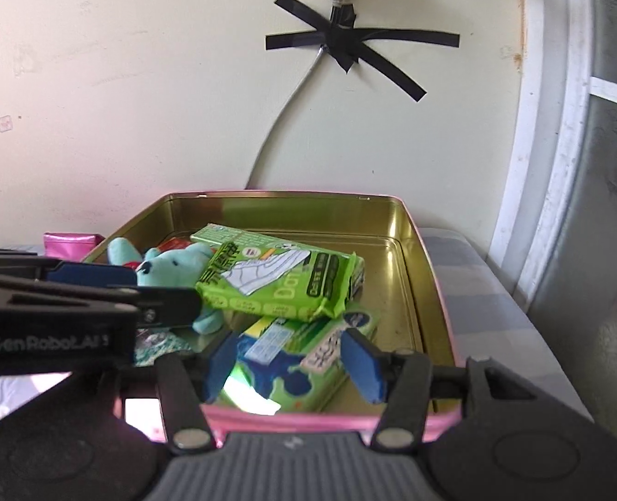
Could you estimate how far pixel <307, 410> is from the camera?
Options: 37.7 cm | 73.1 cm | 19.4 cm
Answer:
19.4 cm
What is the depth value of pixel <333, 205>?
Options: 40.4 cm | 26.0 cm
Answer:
40.4 cm
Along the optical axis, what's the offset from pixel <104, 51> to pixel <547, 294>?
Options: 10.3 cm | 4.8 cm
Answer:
10.3 cm
